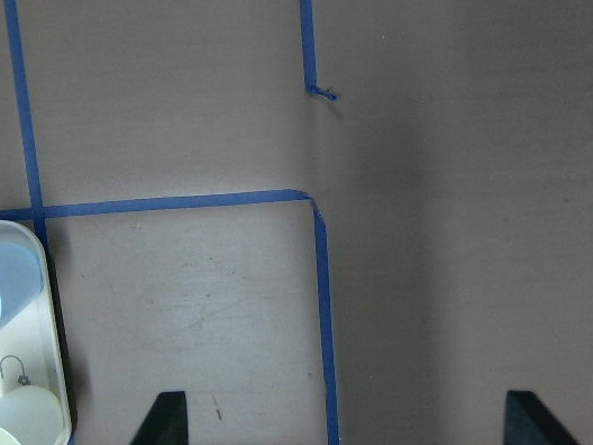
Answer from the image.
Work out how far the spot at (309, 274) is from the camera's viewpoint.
Somewhere near 45.4 centimeters.

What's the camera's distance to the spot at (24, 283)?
Roughly 41.5 centimeters.

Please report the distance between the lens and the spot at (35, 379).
Maybe 47.5 centimeters.

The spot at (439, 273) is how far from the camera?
Around 45.1 centimeters.

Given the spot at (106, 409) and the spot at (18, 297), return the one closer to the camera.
I'd say the spot at (18, 297).

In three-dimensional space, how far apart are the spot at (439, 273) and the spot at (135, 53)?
About 31.6 centimeters.

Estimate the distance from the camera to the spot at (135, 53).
42.9 centimeters from the camera.

